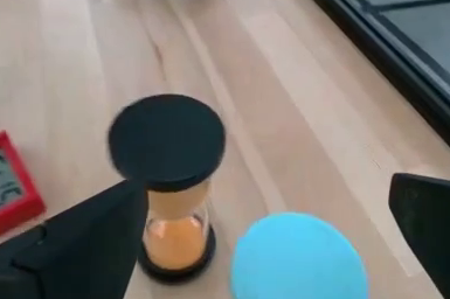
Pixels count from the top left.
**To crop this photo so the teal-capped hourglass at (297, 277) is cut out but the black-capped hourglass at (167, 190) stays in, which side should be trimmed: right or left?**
right

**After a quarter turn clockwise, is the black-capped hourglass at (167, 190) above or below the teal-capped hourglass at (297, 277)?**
above

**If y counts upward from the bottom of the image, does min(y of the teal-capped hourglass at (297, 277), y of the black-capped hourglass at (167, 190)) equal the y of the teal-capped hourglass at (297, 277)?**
yes

